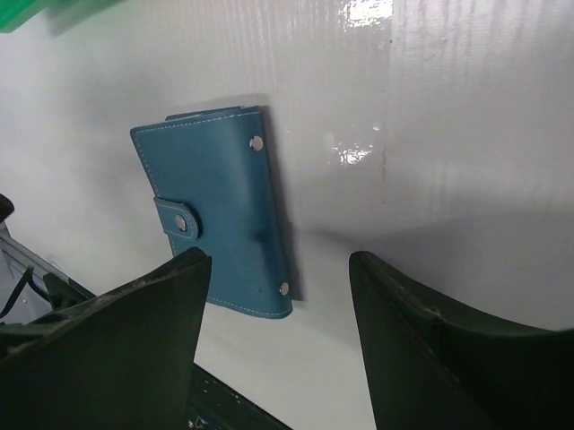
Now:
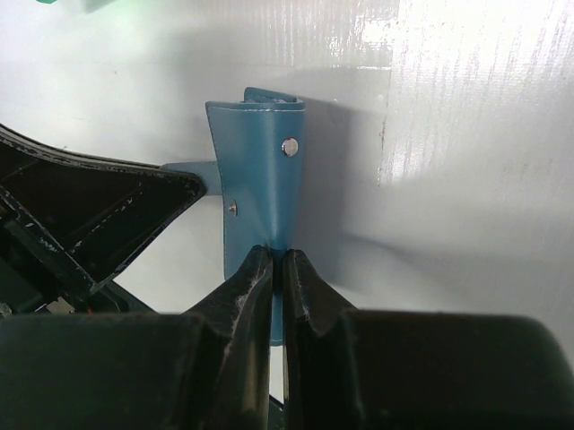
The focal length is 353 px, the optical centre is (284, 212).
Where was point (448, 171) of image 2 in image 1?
[463, 205]
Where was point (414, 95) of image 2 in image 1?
[418, 122]
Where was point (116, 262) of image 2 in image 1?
moved
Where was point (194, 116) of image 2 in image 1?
hidden
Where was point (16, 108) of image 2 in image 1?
out of view
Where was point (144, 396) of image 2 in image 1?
on the gripper
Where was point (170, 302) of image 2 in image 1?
hidden
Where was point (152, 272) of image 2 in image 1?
hidden
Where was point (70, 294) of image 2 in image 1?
moved
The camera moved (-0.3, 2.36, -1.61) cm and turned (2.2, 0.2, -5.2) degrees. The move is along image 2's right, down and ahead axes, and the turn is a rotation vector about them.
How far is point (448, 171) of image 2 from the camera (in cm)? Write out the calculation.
In image 1: (463, 205)
Lens distortion: small
Without the rotation = (463, 205) rotated by (-2.2, -0.2, 5.2) degrees = (461, 235)
Shift in y = 235 - 171 = 64 px
Pixels from centre = 235 - 212 = 23 px
Depth = (focal length × move down - pixels from centre × move ahead) / shift = (353 × 2.36 - 23 × (-1.61)) / 64 = (833.08 - (-37.03)) / 64 = 870.11 / 64 = 13.6 cm
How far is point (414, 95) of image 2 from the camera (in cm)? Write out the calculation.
In image 1: (418, 122)
Lens distortion: small
Without the rotation = (418, 122) rotated by (-2.2, -0.2, 5.2) degrees = (422, 149)
Shift in y = 149 - 95 = 54 px
Pixels from centre = 149 - 212 = -63 px
Depth = (focal length × move down - pixels from centre × move ahead) / shift = (353 × 2.36 - (-63) × (-1.61)) / 54 = (833.08 - 101.43) / 54 = 731.65 / 54 = 13.5 cm
